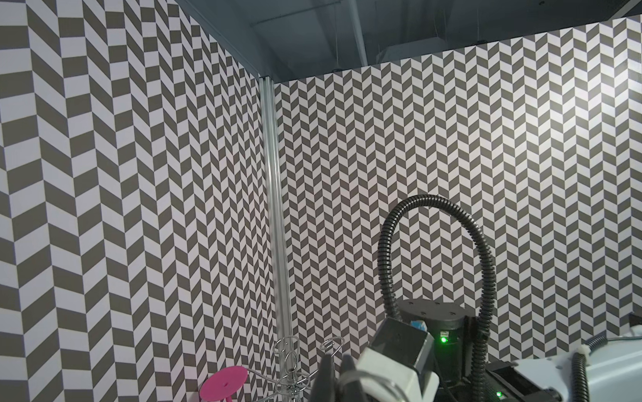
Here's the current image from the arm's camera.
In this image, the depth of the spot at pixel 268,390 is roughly 24.3 inches.
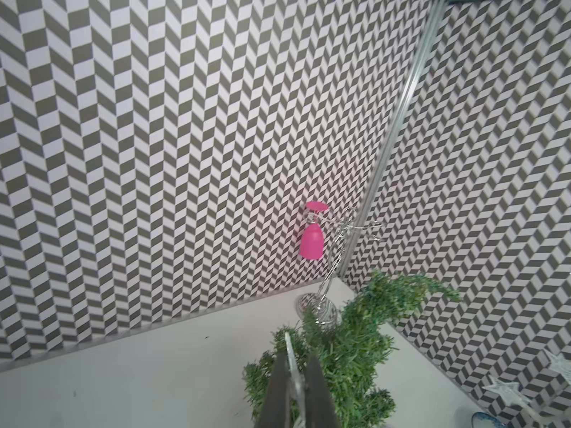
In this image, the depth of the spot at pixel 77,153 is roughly 16.6 inches.
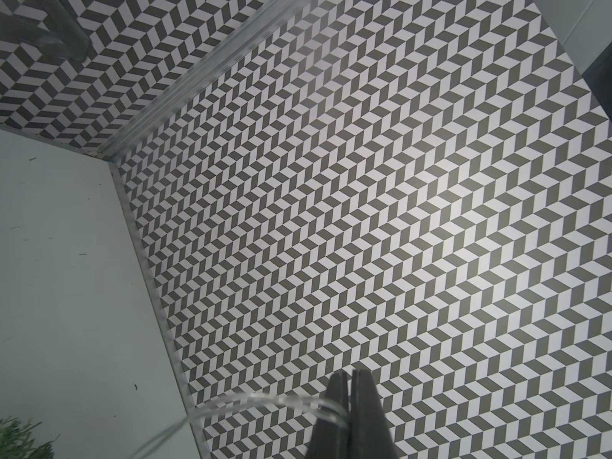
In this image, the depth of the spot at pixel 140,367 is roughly 22.1 inches.
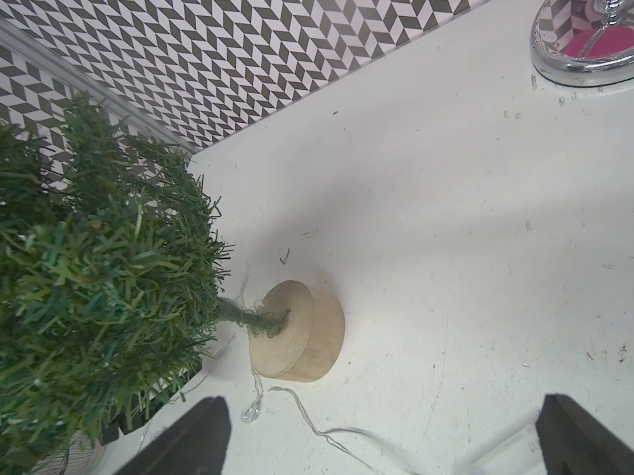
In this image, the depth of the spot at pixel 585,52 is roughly 10.1 inches.
